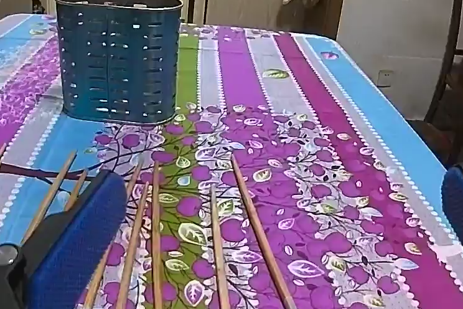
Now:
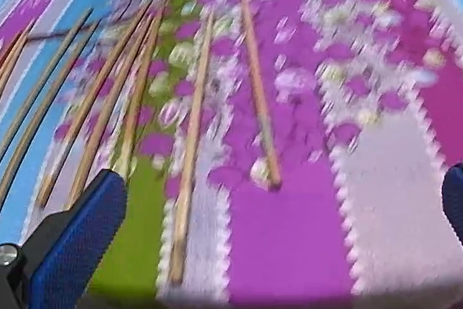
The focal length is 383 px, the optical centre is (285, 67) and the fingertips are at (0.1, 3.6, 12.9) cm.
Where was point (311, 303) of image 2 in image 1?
out of view
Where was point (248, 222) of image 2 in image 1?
out of view
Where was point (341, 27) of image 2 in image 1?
[333, 218]
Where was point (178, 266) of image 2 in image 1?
out of view
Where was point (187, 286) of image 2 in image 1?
out of view
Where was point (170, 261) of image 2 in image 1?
out of view
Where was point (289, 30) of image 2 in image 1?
[289, 219]
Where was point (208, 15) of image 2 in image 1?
[209, 194]
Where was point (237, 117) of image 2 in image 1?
[262, 300]
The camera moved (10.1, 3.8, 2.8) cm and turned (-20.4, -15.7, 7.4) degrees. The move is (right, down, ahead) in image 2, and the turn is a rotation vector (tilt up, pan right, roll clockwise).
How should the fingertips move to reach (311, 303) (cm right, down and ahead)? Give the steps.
In image 1: out of view, so can't triangulate
Depth by eye ≈ 15.3 cm
Right of the camera ≈ 1.2 cm
Down from the camera ≈ 10.9 cm
From the fingertips = (right, down, depth) - fingertips = (1.2, 10.9, 15.3) - (0.1, 3.6, 12.9) = (1.1, 7.3, 2.4) cm
Is that point where the fingertips would close? no
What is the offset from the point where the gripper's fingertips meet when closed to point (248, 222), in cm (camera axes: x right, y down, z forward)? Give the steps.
In image 1: out of view, so can't triangulate
Depth by eye ≈ 18.6 cm
Right of the camera ≈ -1.9 cm
Down from the camera ≈ 8.0 cm
From the fingertips = (right, down, depth) - fingertips = (-1.9, 8.0, 18.6) - (0.1, 3.6, 12.9) = (-2.0, 4.4, 5.7) cm
Is that point where the fingertips would close? no
